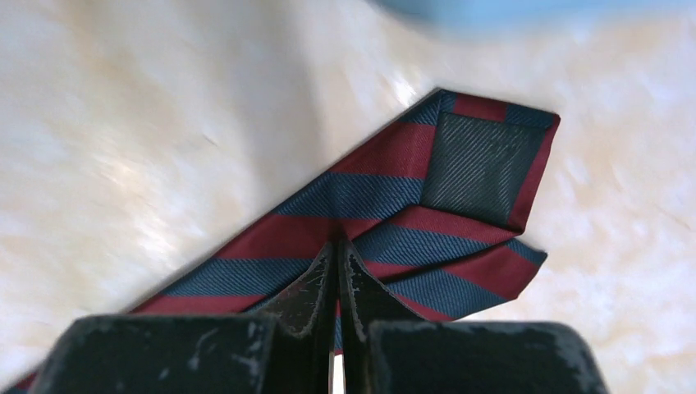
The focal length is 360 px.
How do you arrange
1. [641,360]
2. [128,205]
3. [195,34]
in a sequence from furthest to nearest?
[641,360], [128,205], [195,34]

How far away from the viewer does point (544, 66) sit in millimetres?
130

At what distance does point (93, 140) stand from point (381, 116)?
0.105 metres

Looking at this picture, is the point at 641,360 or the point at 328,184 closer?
the point at 328,184

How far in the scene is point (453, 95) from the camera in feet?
0.430

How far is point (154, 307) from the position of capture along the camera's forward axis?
0.507 feet

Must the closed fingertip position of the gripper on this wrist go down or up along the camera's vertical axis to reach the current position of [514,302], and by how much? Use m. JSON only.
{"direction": "down", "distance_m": 0.031}

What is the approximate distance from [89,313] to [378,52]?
6.67 inches

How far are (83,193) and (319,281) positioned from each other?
10.3 cm

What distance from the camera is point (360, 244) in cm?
15.2

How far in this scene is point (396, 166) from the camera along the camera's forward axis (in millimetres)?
139

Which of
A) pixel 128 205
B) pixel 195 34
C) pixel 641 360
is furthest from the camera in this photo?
pixel 641 360

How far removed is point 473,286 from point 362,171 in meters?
0.078

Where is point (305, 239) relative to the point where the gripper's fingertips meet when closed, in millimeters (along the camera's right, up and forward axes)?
(-14, 4, 0)

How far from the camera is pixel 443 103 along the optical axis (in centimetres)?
13.2

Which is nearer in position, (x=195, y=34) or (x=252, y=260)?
(x=195, y=34)

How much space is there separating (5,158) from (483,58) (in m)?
0.176

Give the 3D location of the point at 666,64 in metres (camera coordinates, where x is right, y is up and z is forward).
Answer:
(0.122, 0.052, 0.134)

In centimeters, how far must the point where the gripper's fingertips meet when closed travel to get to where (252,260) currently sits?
3.7

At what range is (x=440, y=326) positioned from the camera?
0.033 m

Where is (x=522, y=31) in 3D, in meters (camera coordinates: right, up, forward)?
(0.062, 0.060, 0.125)

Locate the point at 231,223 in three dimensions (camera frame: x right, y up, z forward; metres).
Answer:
(-0.048, -0.010, 0.145)

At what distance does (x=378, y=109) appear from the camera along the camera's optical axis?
13.1cm

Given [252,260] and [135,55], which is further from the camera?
[252,260]

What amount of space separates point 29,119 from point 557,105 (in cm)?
19.3

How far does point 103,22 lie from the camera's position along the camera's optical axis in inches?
4.41

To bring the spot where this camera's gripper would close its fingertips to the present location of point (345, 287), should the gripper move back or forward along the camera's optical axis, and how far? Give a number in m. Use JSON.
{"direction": "back", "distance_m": 0.055}
